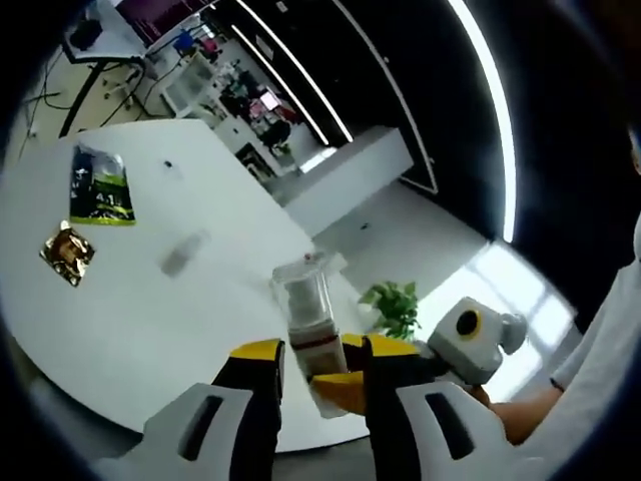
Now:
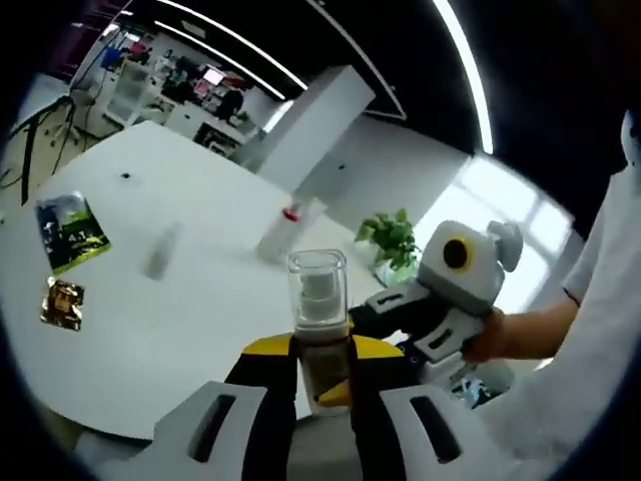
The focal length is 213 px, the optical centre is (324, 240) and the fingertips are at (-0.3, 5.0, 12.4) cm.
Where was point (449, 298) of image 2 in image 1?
[450, 362]
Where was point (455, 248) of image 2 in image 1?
[468, 318]
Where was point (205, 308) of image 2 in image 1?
[210, 322]
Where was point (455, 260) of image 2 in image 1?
[465, 328]
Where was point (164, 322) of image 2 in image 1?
[166, 320]
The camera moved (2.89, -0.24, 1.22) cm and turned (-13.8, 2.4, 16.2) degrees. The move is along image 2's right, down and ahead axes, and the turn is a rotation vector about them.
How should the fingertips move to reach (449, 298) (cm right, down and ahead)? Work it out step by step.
Match in image 1: (450, 362)
Lens distortion: too large to triangulate
Depth by eye: about 14.7 cm
Right of the camera: about 10.2 cm
Down from the camera: about 4.7 cm
From the fingertips = (right, down, depth) - fingertips = (10.2, 4.7, 14.7) - (-0.3, 5.0, 12.4) = (10.5, -0.3, 2.3) cm
Between the fingers? no
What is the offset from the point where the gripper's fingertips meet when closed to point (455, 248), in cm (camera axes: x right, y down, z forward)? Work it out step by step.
Match in image 1: (468, 318)
Lens distortion: too large to triangulate
Depth by eye: about 13.5 cm
Right of the camera: about 9.6 cm
Down from the camera: about 0.6 cm
From the fingertips = (right, down, depth) - fingertips = (9.6, 0.6, 13.5) - (-0.3, 5.0, 12.4) = (9.9, -4.4, 1.1) cm
Between the fingers? no
